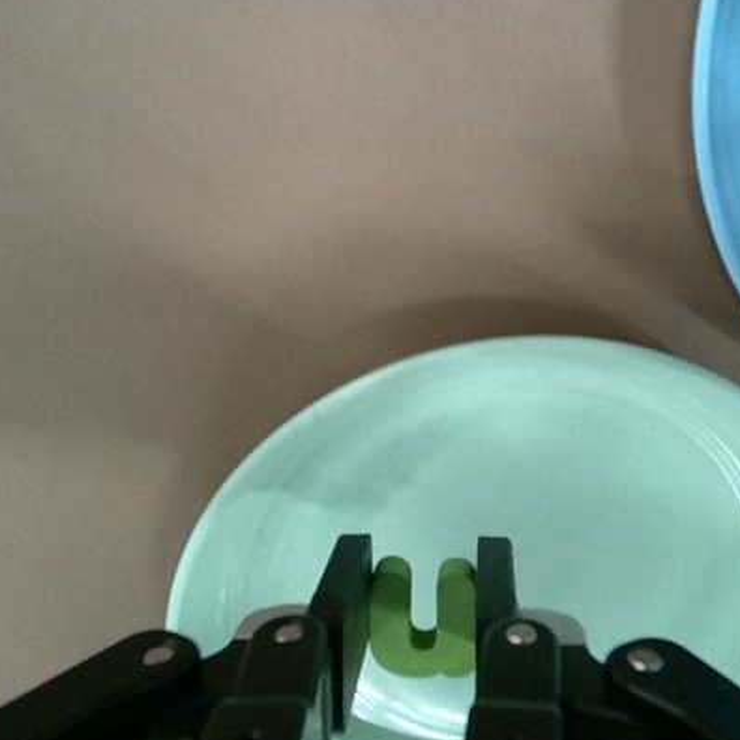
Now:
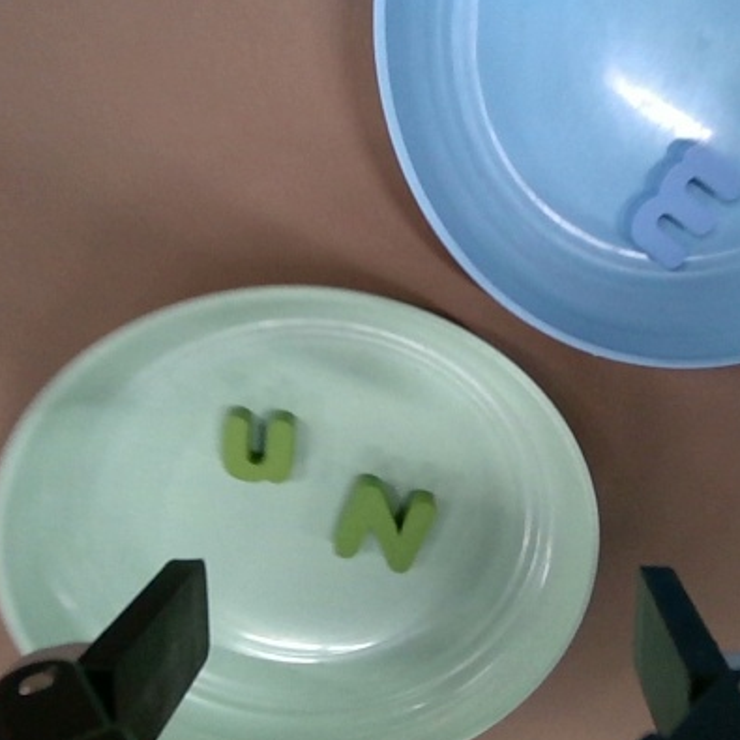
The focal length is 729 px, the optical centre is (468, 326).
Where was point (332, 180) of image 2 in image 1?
[580, 212]
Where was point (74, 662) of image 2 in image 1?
on the gripper
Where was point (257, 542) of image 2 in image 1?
hidden
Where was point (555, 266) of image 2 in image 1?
out of view
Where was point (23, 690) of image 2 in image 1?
on the gripper
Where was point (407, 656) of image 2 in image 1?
hidden
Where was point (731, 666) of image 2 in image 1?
on the gripper
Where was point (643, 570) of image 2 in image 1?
on the gripper
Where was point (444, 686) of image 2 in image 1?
out of view
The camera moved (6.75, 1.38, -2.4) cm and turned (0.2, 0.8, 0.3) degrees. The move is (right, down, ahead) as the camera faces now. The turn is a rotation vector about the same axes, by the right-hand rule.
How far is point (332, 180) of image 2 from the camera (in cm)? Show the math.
Match in image 1: (580, 212)
Lens distortion: small
With the camera's turn undone = (580, 212) rotated by (-0.2, -0.8, -0.3) degrees = (569, 214)
Parallax in x = 569 - 332 = 237 px
Pixels from centre = 569 - 468 = 101 px
Depth = (focal length * move right - pixels from centre * move ahead) / parallax = (729 * 6.75 - 101 * (-2.4)) / 237 = (4920.75 - (-242.4)) / 237 = 5163.15 / 237 = 21.8 cm
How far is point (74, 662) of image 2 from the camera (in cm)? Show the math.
Match in image 1: it moves with the camera, so can't triangulate
Depth: about 11.2 cm
